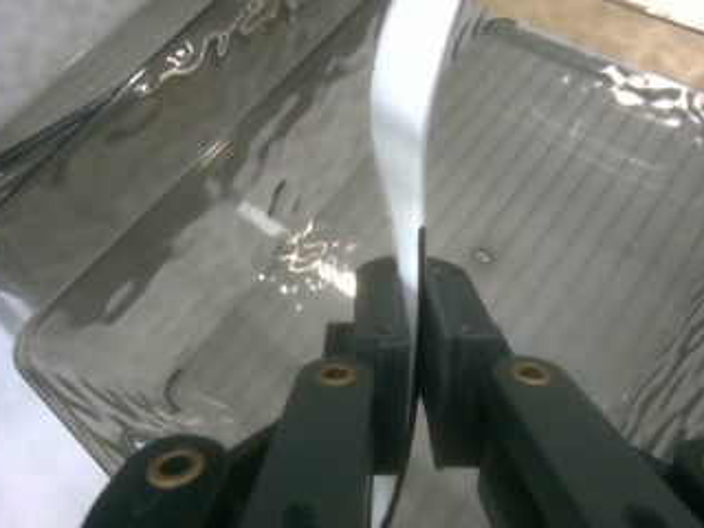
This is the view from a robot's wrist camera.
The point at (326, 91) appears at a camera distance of 7 inches.
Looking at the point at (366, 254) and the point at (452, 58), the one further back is the point at (452, 58).
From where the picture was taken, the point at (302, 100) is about 7 inches away.
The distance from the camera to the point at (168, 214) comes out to 6 inches.
